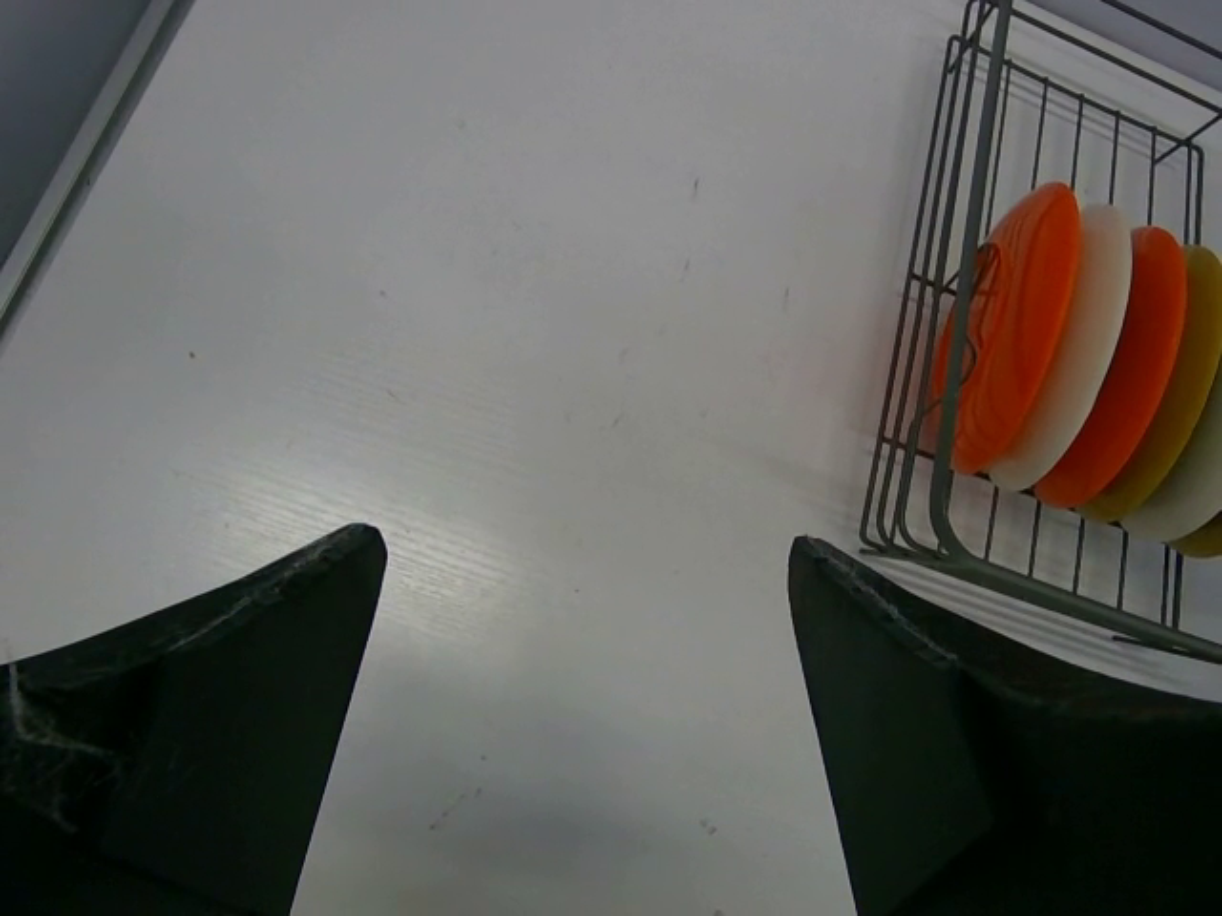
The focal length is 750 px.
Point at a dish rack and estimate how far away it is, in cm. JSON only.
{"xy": [1016, 124], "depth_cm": 51.8}
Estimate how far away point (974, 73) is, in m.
0.503
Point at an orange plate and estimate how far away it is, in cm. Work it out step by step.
Position in the image: (1028, 256)
Edge pixels: (986, 469), (1043, 186)
Apparent size = √((1043 − 986)² + (469 − 186)²) = 289 px
Physical size ≈ 13.9 cm
Depth = focal length × physical size ÷ apparent size = 750 × 13.9 ÷ 289 = 36.1 cm
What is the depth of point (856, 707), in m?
0.108
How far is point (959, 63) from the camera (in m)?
0.512
